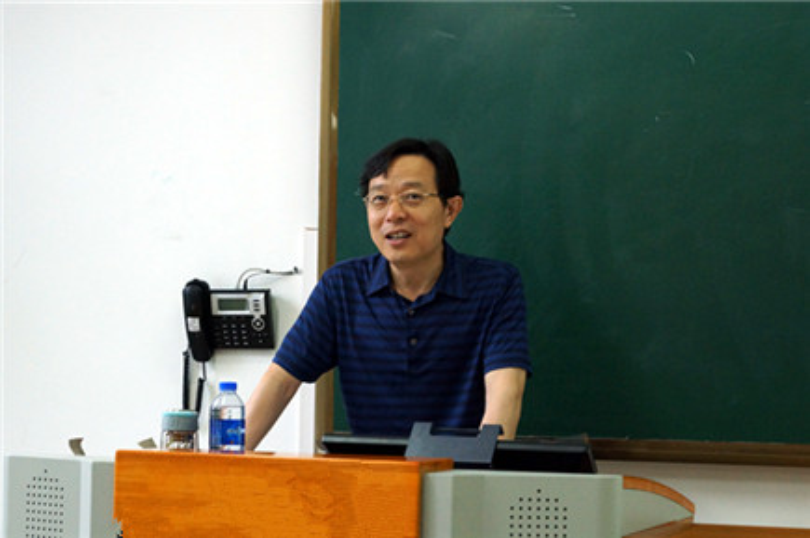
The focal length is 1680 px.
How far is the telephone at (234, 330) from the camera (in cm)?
380.0
